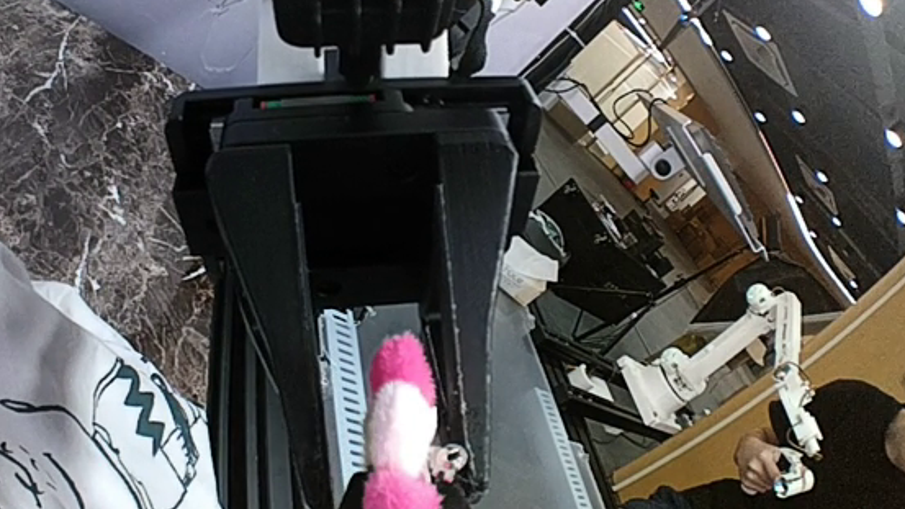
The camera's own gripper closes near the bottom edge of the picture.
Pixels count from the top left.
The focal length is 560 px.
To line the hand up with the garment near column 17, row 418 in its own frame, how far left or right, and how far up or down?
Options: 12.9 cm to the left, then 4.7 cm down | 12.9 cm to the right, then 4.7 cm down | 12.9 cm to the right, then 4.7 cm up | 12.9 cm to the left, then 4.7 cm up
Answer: 12.9 cm to the left, then 4.7 cm down
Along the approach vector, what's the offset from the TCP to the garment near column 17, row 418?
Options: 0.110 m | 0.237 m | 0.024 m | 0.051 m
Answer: 0.051 m
